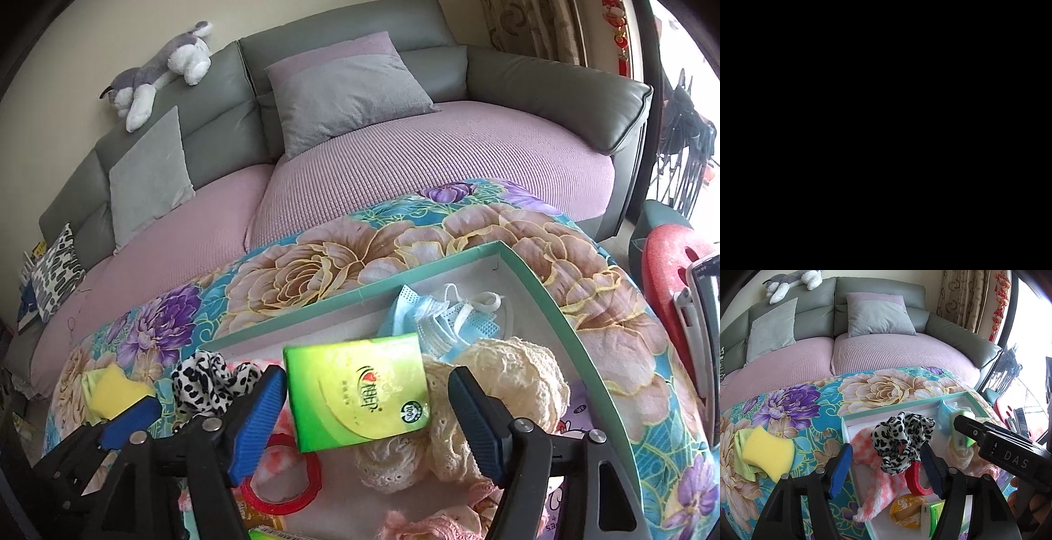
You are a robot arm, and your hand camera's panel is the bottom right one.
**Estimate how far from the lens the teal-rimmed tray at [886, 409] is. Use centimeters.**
21 centimeters.

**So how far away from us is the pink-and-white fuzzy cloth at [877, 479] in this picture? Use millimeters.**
135 millimeters.

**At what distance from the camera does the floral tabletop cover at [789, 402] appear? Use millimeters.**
233 millimeters.

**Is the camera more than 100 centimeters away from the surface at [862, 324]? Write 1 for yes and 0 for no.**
0

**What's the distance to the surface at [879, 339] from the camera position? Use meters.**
0.53 meters.

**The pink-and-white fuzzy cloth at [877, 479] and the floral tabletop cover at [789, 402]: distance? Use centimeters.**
26 centimeters.

